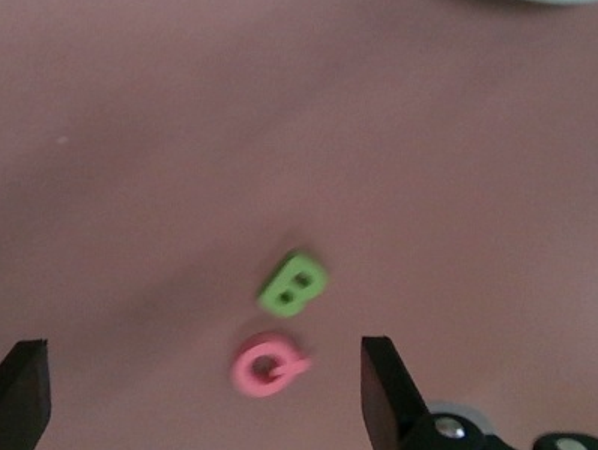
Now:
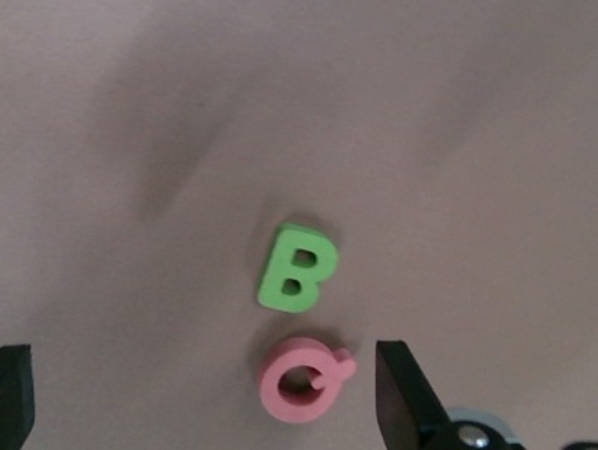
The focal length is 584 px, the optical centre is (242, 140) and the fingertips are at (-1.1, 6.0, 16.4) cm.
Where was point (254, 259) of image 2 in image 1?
[261, 274]
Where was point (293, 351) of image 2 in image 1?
[266, 344]
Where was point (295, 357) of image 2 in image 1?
[266, 348]
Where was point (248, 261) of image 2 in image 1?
[255, 275]
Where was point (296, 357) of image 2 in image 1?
[267, 348]
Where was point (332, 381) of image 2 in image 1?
[291, 370]
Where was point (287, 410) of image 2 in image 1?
[249, 387]
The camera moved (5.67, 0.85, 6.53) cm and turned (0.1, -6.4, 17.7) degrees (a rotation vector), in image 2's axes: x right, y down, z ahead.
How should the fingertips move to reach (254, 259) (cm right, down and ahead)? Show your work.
Same point in image 1: (261, 274)
Lens distortion: small
Without the rotation = (261, 274) rotated by (-0.1, 6.4, -17.7) degrees = (367, 255)
Shift in x = 367 - 254 = 113 px
Pixels from centre = 367 - 242 = 125 px
Depth = (focal length * move right - pixels from centre * move ahead) / shift = (584 * 5.67 - 125 * 6.53) / 113 = (3311.28 - 816.25) / 113 = 2495.03 / 113 = 22.1 cm
Right of the camera = (x - centre x) * depth / focal length = (254 - 242) * 22.1 / 584 = 0.5 cm
Down from the camera = (y - centre y) * depth / focal length = (259 - 140) * 22.1 / 584 = 4.5 cm
Offset = (right, down, depth) - fingertips = (0.5, 4.5, 22.1) - (-1.1, 6.0, 16.4) = (1.6, -1.5, 5.7) cm
Between the fingers? no
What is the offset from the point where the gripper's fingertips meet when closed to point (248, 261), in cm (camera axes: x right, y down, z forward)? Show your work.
Same point in image 1: (255, 275)
Lens distortion: small
Without the rotation = (255, 275) rotated by (-0.1, 6.4, -17.7) degrees = (361, 257)
Shift in x = 361 - 248 = 113 px
Pixels from centre = 361 - 242 = 119 px
Depth = (focal length * move right - pixels from centre * move ahead) / shift = (584 * 5.67 - 119 * 6.53) / 113 = (3311.28 - 777.07) / 113 = 2534.21 / 113 = 22.4 cm
Right of the camera = (x - centre x) * depth / focal length = (248 - 242) * 22.4 / 584 = 0.2 cm
Down from the camera = (y - centre y) * depth / focal length = (261 - 140) * 22.4 / 584 = 4.6 cm
Offset = (right, down, depth) - fingertips = (0.2, 4.6, 22.4) - (-1.1, 6.0, 16.4) = (1.3, -1.4, 6.0) cm
Between the fingers? no
